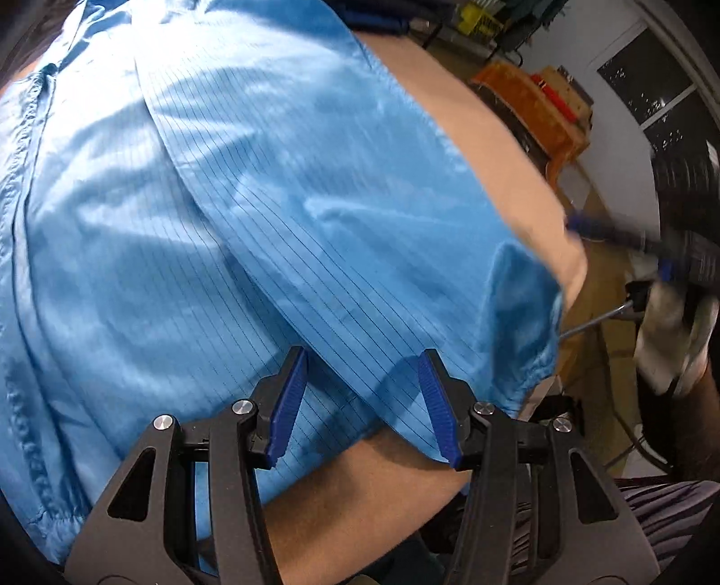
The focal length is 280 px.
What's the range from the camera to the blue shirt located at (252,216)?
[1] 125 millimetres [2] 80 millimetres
[1]
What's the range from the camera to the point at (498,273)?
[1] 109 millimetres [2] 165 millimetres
[2]
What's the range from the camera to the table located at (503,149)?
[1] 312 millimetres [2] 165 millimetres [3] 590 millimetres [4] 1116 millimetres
[1]
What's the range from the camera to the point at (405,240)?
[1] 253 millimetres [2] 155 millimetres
[2]
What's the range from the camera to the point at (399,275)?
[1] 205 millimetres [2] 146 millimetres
[2]
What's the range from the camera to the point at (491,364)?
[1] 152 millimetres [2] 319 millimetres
[1]
